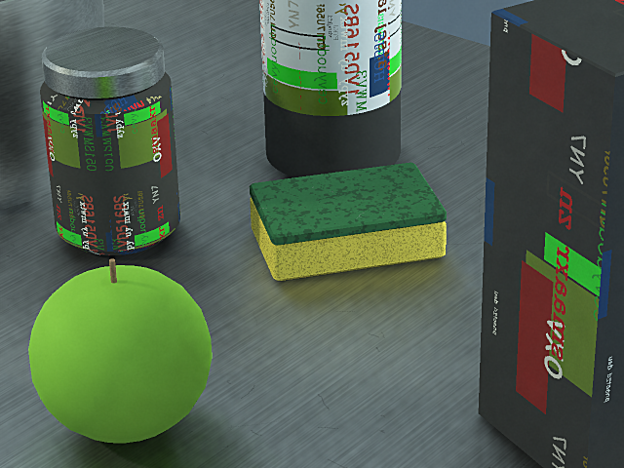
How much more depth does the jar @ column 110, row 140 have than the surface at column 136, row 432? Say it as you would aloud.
twelve centimetres

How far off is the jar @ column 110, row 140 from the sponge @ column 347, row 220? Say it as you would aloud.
twelve centimetres

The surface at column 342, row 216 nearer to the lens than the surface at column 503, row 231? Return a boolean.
false

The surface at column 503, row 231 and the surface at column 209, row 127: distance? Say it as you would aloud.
thirty-five centimetres

